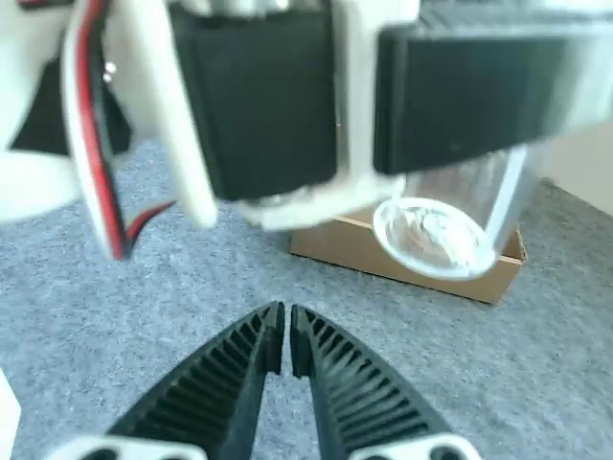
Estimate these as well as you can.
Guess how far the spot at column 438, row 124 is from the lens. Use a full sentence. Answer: The z-distance from the camera to the spot at column 438, row 124 is 7.1 centimeters.
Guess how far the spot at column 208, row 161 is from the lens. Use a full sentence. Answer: The z-distance from the camera to the spot at column 208, row 161 is 7.3 centimeters.
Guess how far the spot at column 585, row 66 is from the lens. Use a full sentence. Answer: The z-distance from the camera to the spot at column 585, row 66 is 7.0 centimeters.
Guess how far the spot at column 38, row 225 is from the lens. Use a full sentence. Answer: The z-distance from the camera to the spot at column 38, row 225 is 29.5 centimeters.
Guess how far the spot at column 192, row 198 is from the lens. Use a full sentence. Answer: The z-distance from the camera to the spot at column 192, row 198 is 7.7 centimeters.
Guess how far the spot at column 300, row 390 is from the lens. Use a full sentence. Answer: The z-distance from the camera to the spot at column 300, row 390 is 22.9 centimeters.
